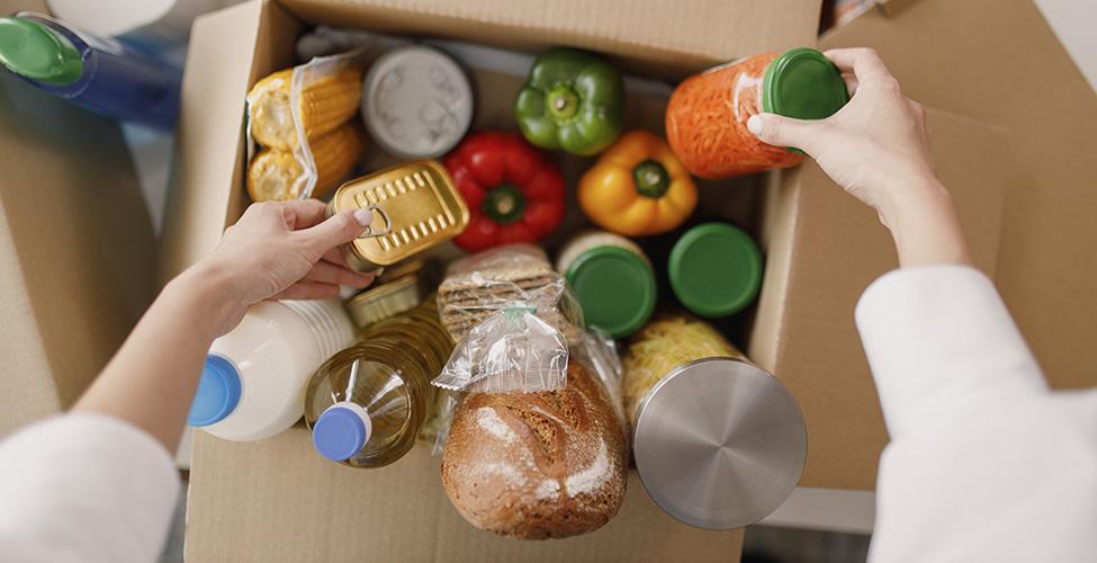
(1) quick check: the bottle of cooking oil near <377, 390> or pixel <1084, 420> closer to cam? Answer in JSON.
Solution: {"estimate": "pixel <1084, 420>"}
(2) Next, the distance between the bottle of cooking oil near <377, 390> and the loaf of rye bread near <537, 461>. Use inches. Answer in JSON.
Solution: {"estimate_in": 4.9}
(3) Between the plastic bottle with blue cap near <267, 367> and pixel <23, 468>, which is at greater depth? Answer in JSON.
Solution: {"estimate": "plastic bottle with blue cap near <267, 367>"}
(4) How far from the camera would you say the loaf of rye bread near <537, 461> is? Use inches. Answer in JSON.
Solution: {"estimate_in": 21.4}
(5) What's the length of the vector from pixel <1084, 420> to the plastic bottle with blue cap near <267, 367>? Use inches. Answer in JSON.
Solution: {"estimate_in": 18.8}
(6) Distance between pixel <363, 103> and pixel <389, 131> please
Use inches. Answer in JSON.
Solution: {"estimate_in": 1.3}
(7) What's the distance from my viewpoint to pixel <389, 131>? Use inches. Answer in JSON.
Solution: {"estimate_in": 29.1}
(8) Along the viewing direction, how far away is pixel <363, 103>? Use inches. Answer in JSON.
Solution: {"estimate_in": 29.0}
